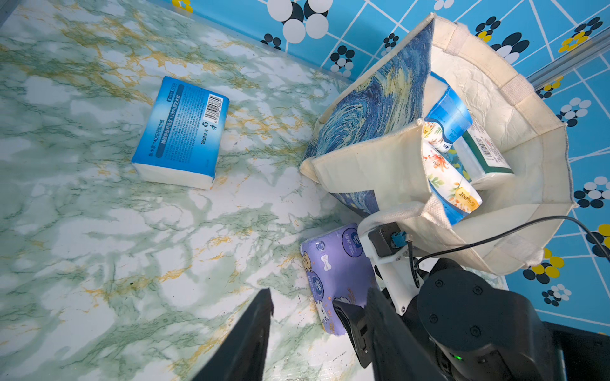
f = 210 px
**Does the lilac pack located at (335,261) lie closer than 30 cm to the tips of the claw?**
Yes.

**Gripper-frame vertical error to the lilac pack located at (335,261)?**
17.6 cm down.

